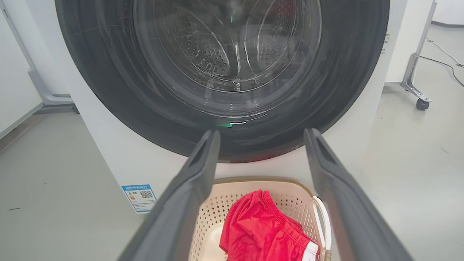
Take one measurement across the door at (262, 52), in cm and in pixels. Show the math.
Actual span ≈ 44.6 cm
Edges: (69, 52), (380, 52)
Span in the image = 380 − 69 = 311 px
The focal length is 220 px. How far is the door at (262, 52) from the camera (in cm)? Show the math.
Distance = focal length × actual span ÷ span in the image = 220 × 44.6 ÷ 311 = 31.5 cm
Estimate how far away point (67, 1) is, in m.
0.266
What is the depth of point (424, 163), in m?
0.710
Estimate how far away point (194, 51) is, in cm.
39.3
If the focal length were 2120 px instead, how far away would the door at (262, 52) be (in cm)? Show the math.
Distance = focal length × actual span ÷ span in the image = 2120 × 44.6 ÷ 311 = 304.0 cm
